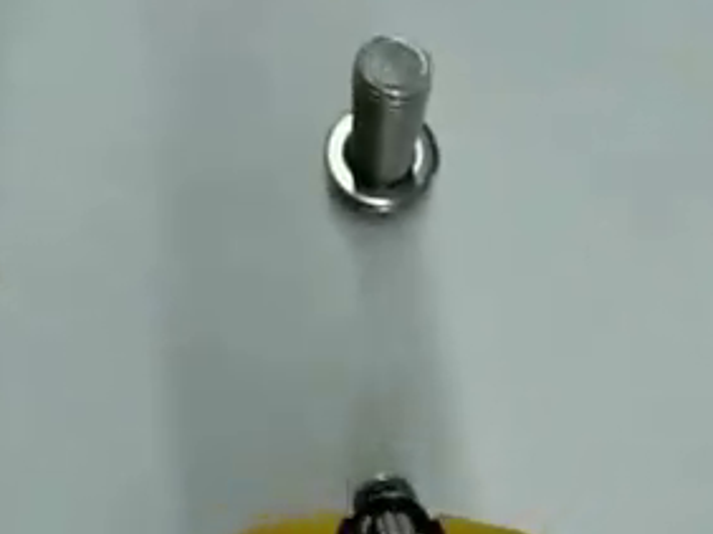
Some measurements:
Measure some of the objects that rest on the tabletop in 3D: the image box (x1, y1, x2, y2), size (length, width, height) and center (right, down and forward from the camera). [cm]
- silver metal bolt: [326, 35, 437, 215]; [3.3, 2.3, 6.6]; [0.7, -3.4, 14.7] cm

